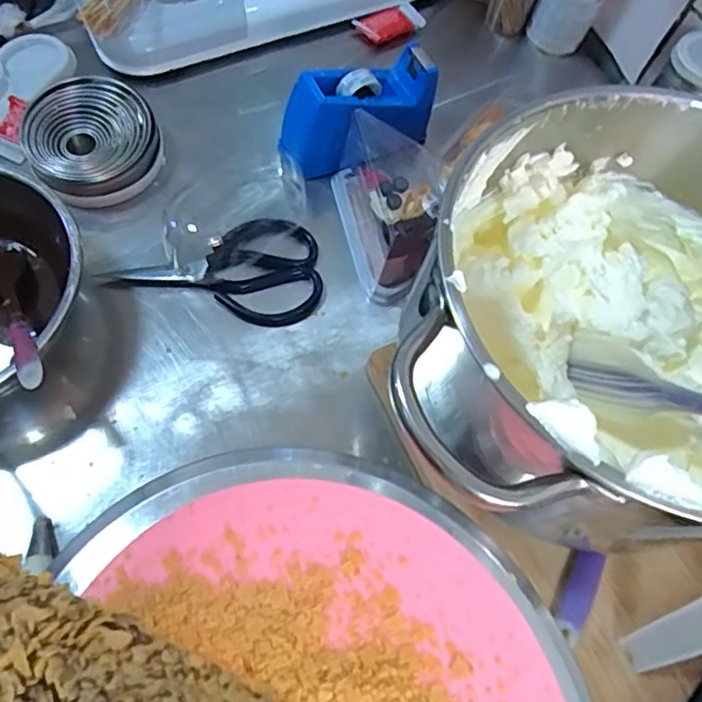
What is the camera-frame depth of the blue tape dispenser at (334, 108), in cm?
58.0
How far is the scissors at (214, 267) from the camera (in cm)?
54.9
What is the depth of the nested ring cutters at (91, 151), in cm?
57.7
